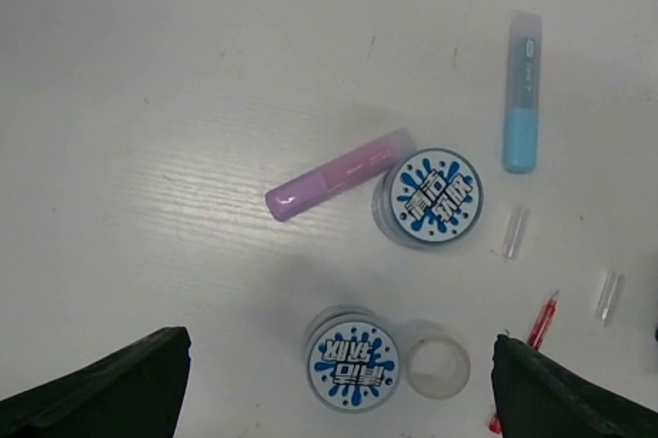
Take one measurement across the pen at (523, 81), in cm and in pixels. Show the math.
Real size ≈ 12.6 cm
Endpoints: (519, 173), (527, 13)
Size in pixels = sqrt((527 - 519)^2 + (173 - 13)^2) = 160 px
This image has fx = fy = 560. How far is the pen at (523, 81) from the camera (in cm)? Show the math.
Depth = focal length * real size / size in pixels = 560 * 12.6 / 160 = 44.1 cm
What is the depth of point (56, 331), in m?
0.409
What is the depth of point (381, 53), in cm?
42.1
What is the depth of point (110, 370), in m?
0.110
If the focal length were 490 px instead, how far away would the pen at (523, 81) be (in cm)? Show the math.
Depth = focal length * real size / size in pixels = 490 * 12.6 / 160 = 38.6 cm
